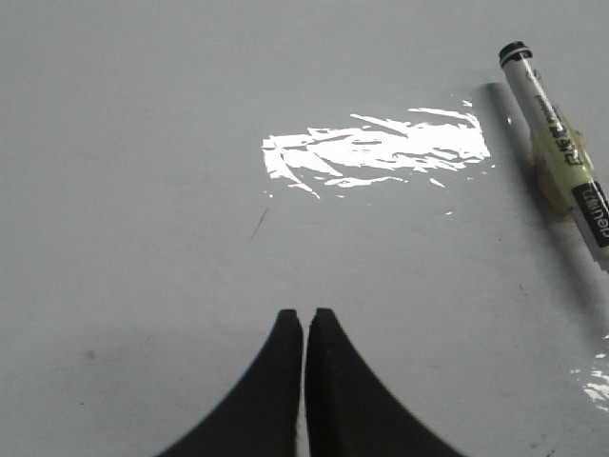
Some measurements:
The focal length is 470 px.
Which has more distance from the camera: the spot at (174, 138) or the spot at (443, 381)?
spot at (174, 138)
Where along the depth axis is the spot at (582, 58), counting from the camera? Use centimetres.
26.5
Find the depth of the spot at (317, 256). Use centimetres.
21.0
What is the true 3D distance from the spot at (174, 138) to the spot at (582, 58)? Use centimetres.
22.7
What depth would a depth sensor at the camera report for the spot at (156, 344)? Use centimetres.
18.8
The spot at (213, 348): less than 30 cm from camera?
Yes.
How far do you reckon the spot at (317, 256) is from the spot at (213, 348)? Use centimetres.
5.8
